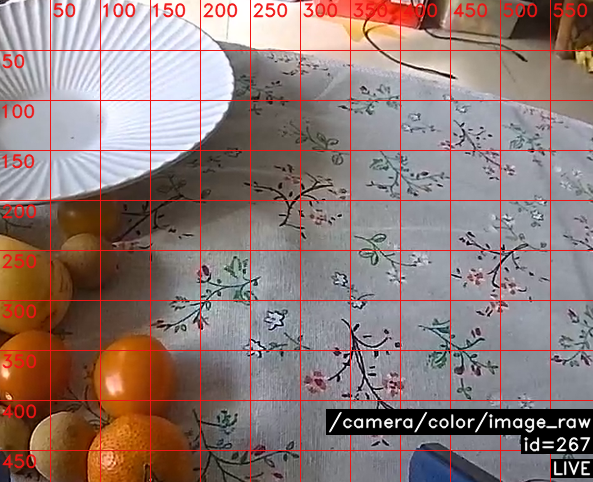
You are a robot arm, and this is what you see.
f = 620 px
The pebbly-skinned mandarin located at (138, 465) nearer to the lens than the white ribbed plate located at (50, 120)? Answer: Yes
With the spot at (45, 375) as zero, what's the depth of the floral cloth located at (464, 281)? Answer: 9.9 centimeters
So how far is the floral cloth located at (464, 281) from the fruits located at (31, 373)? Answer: 20.9 centimeters
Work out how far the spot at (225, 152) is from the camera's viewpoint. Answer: 33.8 centimeters
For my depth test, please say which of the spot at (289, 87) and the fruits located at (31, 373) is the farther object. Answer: The spot at (289, 87)
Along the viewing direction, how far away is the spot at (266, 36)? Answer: 108.5 centimeters
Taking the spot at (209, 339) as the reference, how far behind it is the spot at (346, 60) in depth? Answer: 82.2 centimeters
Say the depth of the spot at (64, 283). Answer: 23.0 centimeters
